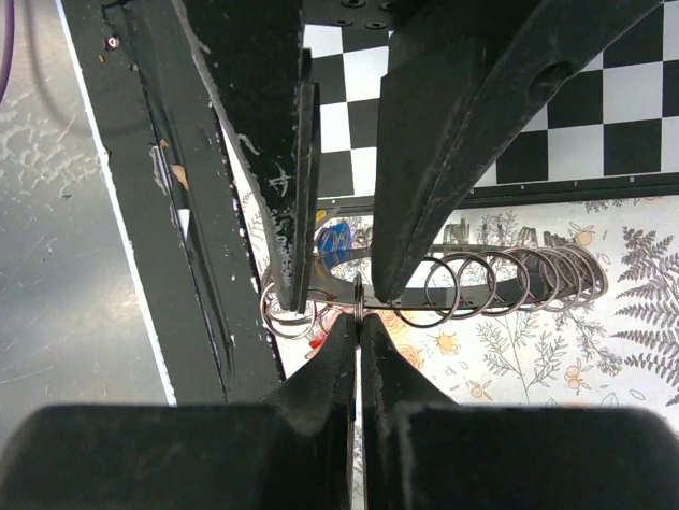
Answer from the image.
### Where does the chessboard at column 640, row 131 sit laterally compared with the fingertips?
186mm right

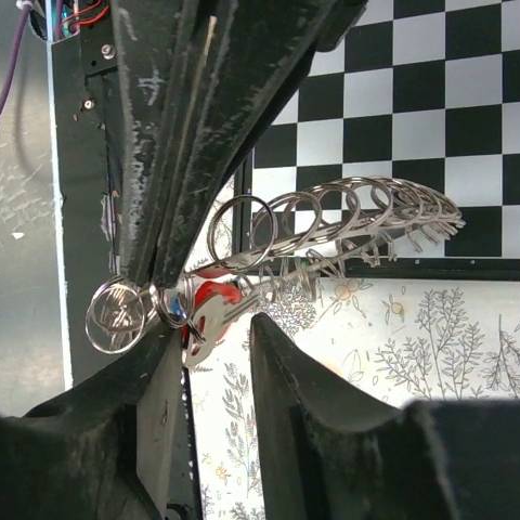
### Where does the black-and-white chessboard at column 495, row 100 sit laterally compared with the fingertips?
192mm right

